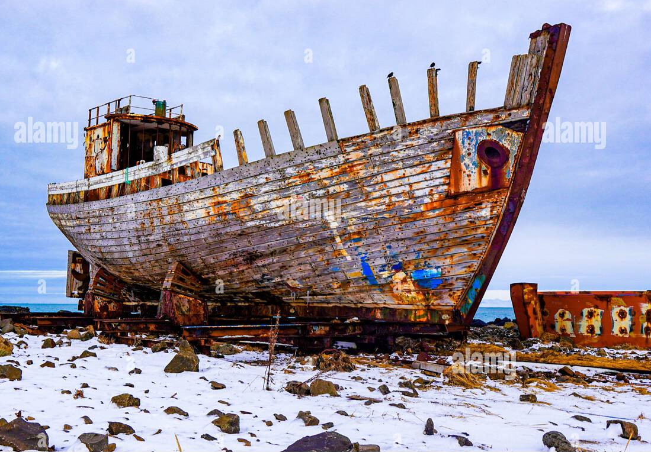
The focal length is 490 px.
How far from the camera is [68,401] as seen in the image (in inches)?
151

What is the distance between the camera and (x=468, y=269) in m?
7.11

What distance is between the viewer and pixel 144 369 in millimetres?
5573

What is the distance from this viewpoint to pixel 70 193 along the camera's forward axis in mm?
11472

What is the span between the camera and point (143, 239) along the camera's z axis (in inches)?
382

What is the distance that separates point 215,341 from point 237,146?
10.5 feet

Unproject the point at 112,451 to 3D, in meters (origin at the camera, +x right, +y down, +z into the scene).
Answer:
(-1.26, 1.33, 2.81)

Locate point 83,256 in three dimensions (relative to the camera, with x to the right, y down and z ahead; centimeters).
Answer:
(-629, 79, 1250)

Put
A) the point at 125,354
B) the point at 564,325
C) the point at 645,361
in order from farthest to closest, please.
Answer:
the point at 564,325 → the point at 645,361 → the point at 125,354

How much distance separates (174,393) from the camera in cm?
448

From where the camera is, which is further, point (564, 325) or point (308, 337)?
point (564, 325)

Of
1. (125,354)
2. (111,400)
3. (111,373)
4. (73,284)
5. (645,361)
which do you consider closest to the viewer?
(111,400)

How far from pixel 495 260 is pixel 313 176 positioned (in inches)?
116

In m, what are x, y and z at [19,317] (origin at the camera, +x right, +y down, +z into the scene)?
(-6.09, 1.83, 9.49)

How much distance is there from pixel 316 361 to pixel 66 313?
9.85m

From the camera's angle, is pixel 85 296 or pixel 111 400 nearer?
pixel 111 400

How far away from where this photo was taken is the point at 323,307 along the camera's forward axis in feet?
27.0

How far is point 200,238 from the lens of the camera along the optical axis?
8.69 meters

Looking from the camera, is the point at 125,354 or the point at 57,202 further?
the point at 57,202

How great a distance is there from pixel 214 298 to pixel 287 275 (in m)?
2.21

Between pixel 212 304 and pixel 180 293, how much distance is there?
1.21 meters

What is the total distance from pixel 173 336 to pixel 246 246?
301cm

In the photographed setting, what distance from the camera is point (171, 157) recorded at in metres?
9.29
